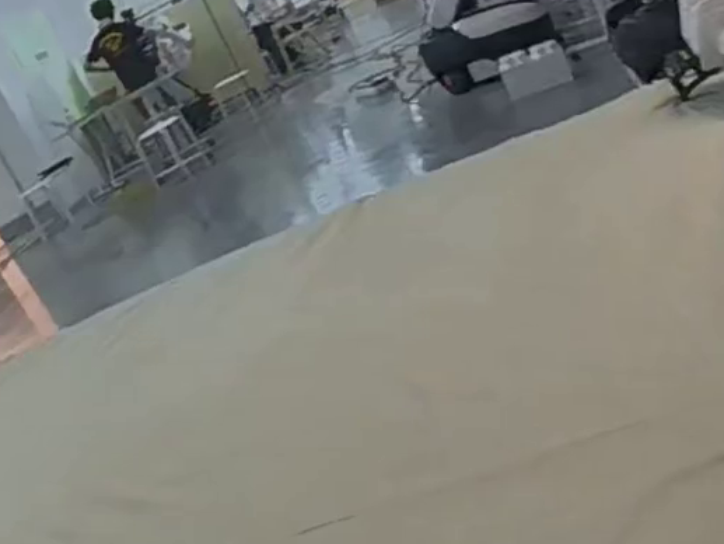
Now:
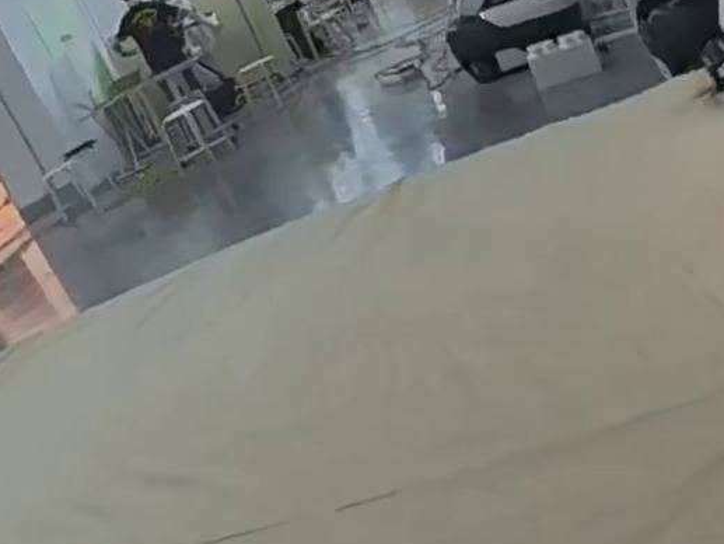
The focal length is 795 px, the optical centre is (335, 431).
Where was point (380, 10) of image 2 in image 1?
[355, 23]
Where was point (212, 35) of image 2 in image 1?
[186, 52]
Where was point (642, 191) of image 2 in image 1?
[604, 205]
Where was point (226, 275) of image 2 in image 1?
[195, 296]
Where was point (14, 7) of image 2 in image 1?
out of view
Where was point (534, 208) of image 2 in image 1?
[497, 224]
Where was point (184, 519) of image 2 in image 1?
out of view
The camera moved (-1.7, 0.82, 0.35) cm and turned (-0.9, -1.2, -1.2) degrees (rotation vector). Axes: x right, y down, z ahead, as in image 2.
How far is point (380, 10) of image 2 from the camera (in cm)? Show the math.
Match in image 1: (355, 23)
Lens distortion: too large to triangulate
Depth ~ 633.2 cm
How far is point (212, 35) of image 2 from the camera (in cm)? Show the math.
Match in image 1: (186, 52)
Lens distortion: too large to triangulate
Depth ~ 637.3 cm
